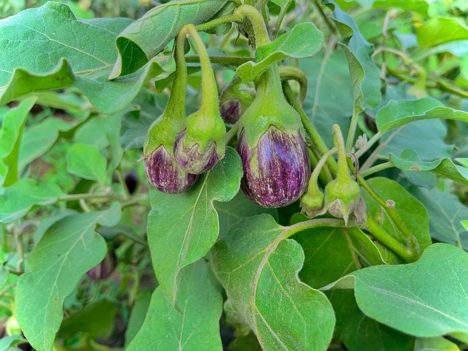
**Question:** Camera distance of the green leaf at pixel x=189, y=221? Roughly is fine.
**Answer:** Looks like 496 mm.

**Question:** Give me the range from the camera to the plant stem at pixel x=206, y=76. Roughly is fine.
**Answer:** Estimated at 425 mm.

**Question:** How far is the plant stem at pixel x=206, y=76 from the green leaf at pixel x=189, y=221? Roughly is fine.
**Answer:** Just about 132 mm.

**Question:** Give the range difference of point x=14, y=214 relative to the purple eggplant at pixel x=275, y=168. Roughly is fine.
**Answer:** My estimate is 175 mm.

